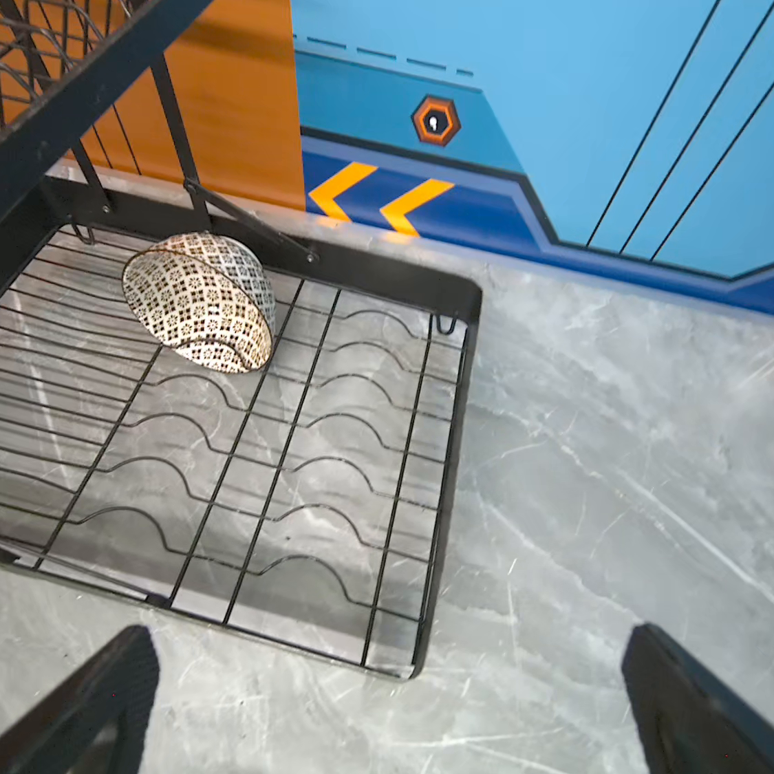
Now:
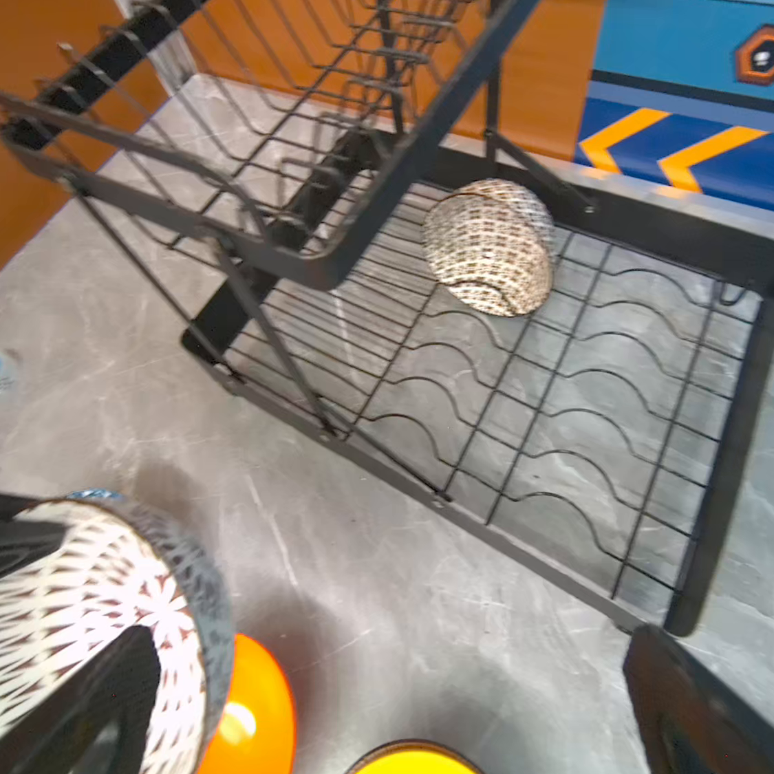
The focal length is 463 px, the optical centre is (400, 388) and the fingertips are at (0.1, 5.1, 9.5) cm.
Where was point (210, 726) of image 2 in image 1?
out of view
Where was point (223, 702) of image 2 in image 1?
out of view
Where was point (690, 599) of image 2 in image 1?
[427, 627]
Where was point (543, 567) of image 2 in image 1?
[288, 645]
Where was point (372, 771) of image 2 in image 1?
out of view
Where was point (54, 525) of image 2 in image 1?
out of view
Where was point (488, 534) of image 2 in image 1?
[225, 627]
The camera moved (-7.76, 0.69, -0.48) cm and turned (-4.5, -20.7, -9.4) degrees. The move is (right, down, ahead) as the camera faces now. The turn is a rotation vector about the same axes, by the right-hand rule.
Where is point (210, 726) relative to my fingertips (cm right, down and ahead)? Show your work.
In image 1: out of view, so can't triangulate
Estimated depth ≈ 15.4 cm
Right of the camera ≈ -6.3 cm
Down from the camera ≈ 10.5 cm
From the fingertips = (right, down, depth) - fingertips = (-6.3, 10.5, 15.4) - (0.1, 5.1, 9.5) = (-6.4, 5.4, 5.9) cm
Would the fingertips close on that exact spot? no
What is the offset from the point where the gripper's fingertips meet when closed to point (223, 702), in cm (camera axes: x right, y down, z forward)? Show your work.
In image 1: out of view, so can't triangulate
Estimated depth ≈ 16.1 cm
Right of the camera ≈ -6.1 cm
Down from the camera ≈ 10.2 cm
From the fingertips = (right, down, depth) - fingertips = (-6.1, 10.2, 16.1) - (0.1, 5.1, 9.5) = (-6.2, 5.1, 6.6) cm
Would the fingertips close on that exact spot? no
